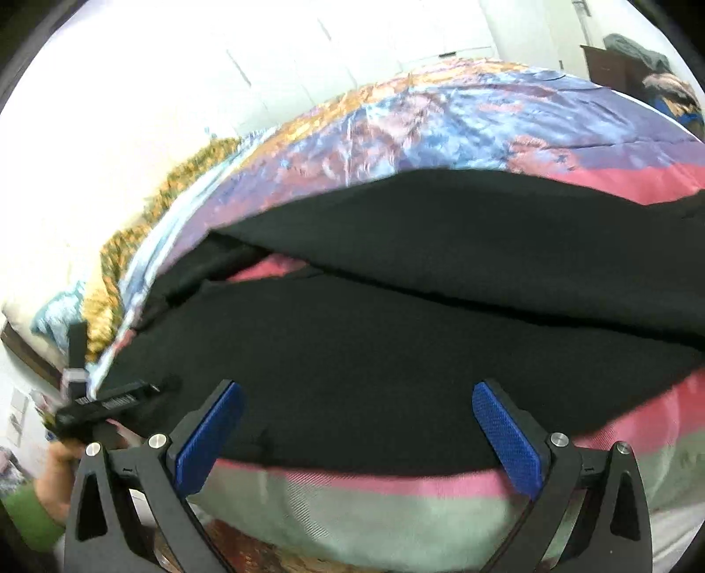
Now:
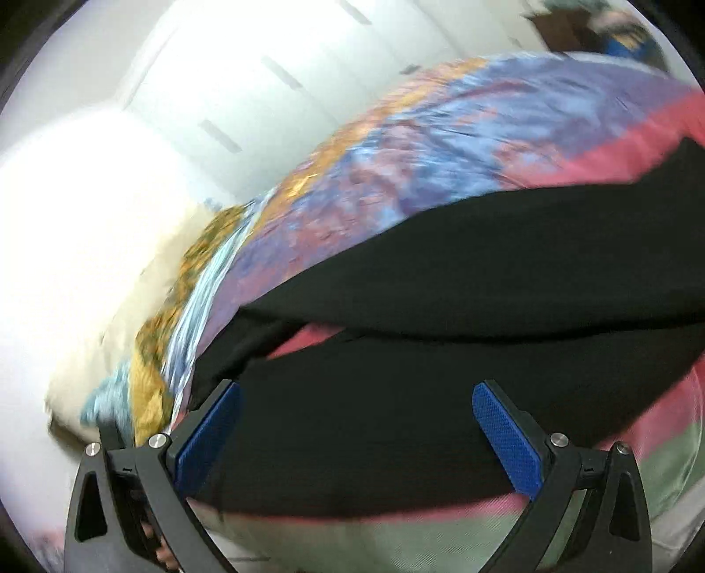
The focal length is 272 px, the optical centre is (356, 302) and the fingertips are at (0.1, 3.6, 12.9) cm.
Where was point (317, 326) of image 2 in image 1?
[282, 258]
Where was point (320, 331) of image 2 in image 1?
[285, 263]
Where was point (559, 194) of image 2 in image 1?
[566, 189]
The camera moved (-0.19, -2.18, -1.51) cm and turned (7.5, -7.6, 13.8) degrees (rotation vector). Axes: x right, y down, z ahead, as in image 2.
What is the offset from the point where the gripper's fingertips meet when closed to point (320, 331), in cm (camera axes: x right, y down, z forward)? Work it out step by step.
Match in image 1: (285, 263)
Lens distortion: small
Without the rotation = (285, 263) rotated by (-7.5, 7.6, -13.8) degrees = (320, 312)
Disparity in y = 312 - 331 = -19 px
Pixels from centre = 312 - 302 = 10 px
Depth = (focal length · move down - pixels from centre · move ahead) / disparity = (272 · (-2.18) - 10 · (-1.51)) / (-19) = (-592.96 - (-15.1)) / (-19) = -577.86 / (-19) = 30.4 cm
Right of the camera = (x - centre x) · depth / focal length = (320 - 356) · 30.4 / 272 = -4.0 cm
Down from the camera = (y - centre y) · depth / focal length = (331 - 302) · 30.4 / 272 = 3.2 cm
From the fingertips = (right, down, depth) - fingertips = (-4.0, 3.2, 30.4) - (0.1, 3.6, 12.9) = (-4.1, -0.4, 17.5) cm
Would the fingertips close on that exact spot? no
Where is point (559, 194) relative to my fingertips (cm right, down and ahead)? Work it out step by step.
Match in image 1: (566, 189)
Lens distortion: too large to triangulate
Estimated depth ≈ 16.3 cm
Right of the camera ≈ 16.7 cm
Down from the camera ≈ -8.9 cm
From the fingertips = (right, down, depth) - fingertips = (16.7, -8.9, 16.3) - (0.1, 3.6, 12.9) = (16.6, -12.5, 3.4) cm
Would the fingertips close on that exact spot? no
